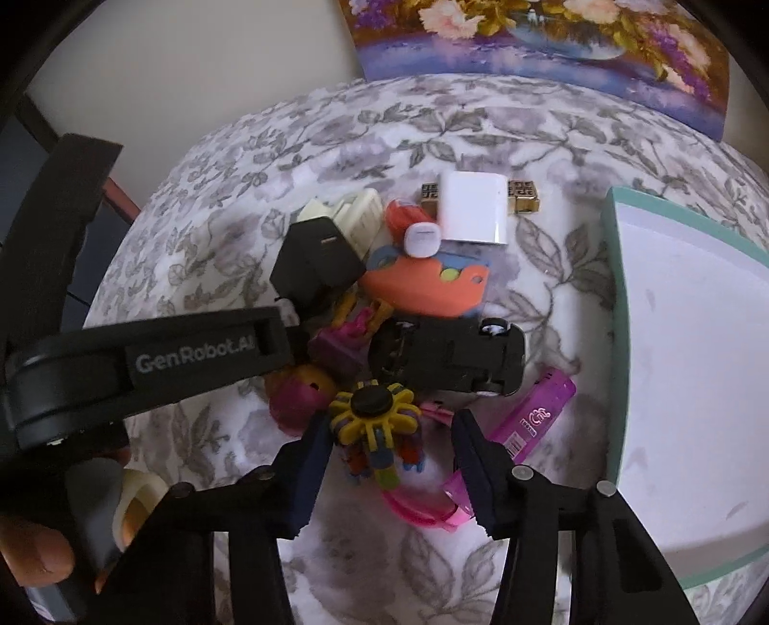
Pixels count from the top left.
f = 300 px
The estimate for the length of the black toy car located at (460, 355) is 0.07m.
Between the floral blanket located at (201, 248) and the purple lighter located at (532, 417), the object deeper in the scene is the floral blanket.
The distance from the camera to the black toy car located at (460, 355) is 0.13m.
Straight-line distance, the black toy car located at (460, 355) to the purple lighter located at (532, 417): 0.04m.
